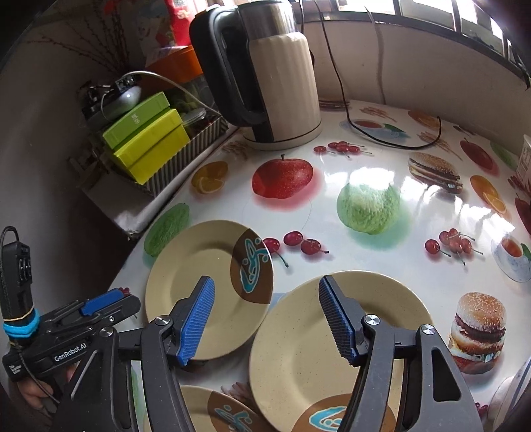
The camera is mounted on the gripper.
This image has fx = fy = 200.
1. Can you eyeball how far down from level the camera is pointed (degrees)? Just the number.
49
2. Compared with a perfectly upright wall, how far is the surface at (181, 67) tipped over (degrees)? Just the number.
1
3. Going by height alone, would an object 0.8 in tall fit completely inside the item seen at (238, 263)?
No.
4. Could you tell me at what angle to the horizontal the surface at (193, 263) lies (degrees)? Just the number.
4
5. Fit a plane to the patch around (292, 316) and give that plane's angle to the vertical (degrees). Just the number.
70
